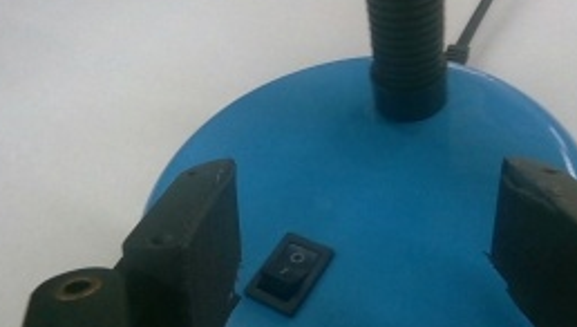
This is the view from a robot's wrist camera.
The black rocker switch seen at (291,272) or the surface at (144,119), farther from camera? The surface at (144,119).
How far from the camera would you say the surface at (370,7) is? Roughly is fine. 14 centimeters.
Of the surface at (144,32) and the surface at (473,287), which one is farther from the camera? The surface at (144,32).
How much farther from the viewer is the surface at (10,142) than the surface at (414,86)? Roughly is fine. 10 centimeters.
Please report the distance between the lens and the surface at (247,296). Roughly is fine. 12 centimeters.
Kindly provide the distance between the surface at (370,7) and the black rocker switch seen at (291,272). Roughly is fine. 8 centimeters.
